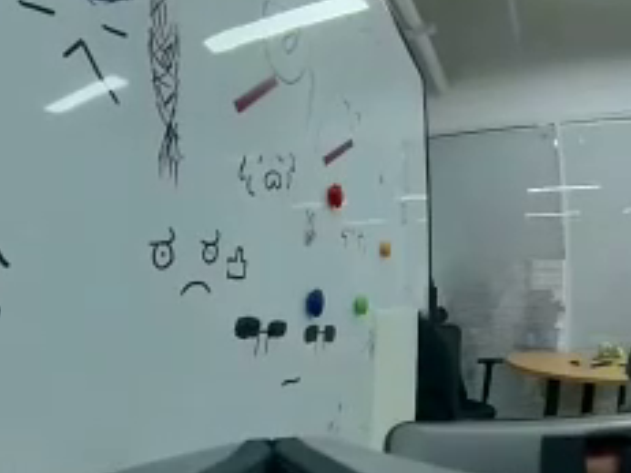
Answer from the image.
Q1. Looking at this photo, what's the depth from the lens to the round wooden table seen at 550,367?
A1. around 200.4 centimeters

